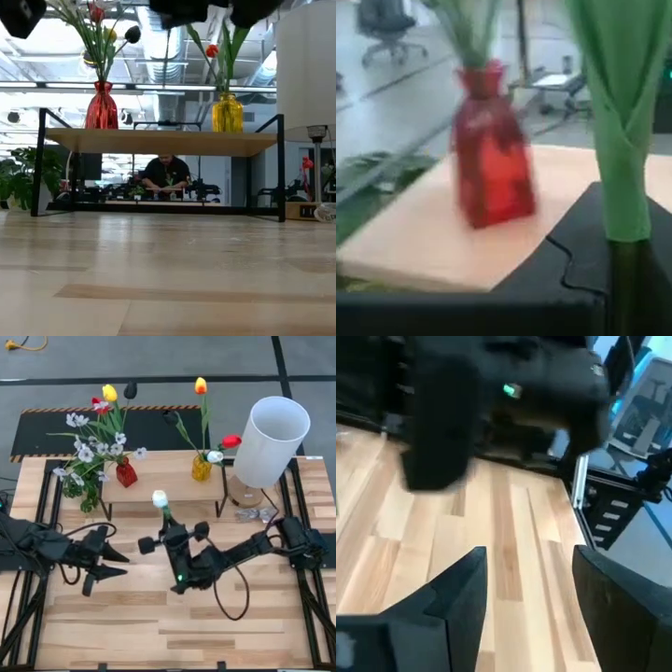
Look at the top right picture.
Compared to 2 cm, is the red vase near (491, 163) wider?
yes
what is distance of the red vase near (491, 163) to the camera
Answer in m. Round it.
0.32
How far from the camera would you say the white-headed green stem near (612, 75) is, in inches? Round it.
3
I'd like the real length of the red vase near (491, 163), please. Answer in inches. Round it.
4
